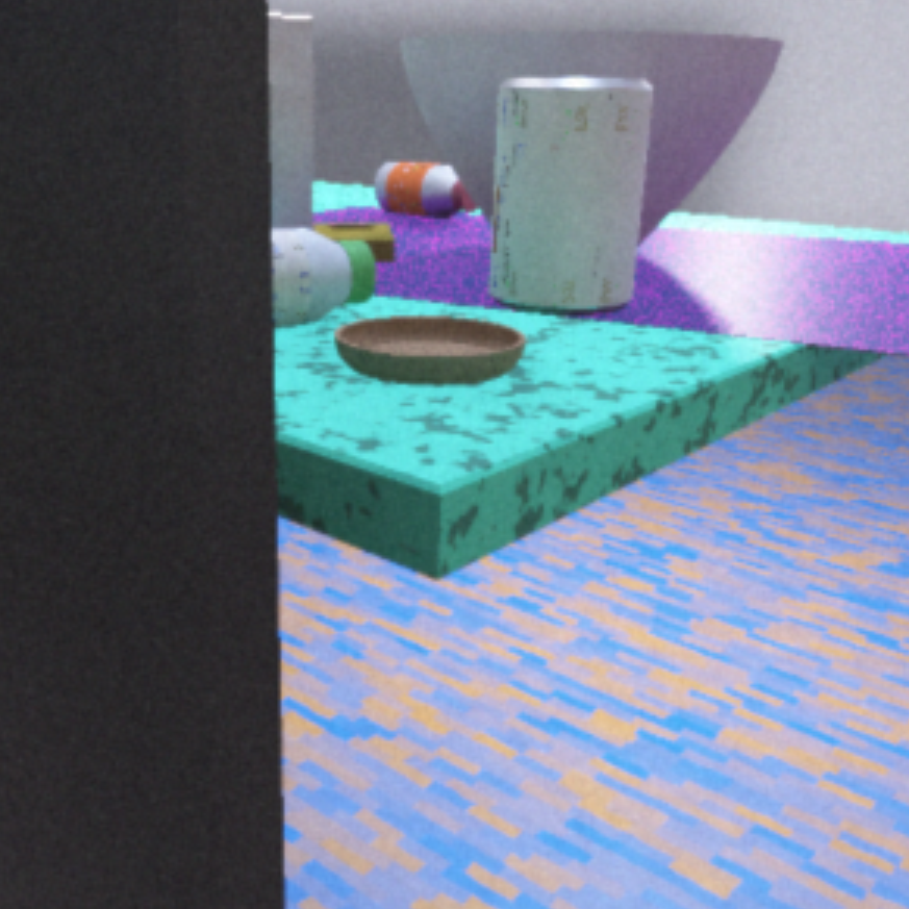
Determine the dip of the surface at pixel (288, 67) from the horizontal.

90 deg

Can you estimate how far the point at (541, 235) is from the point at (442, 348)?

10.4 cm

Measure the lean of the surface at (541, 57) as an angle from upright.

14 deg

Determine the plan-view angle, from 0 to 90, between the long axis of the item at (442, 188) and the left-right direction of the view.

42 deg

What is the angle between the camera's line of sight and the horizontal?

19 deg

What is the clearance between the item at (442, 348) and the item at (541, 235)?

8.0 cm

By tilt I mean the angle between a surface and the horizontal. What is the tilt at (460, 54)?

76 deg

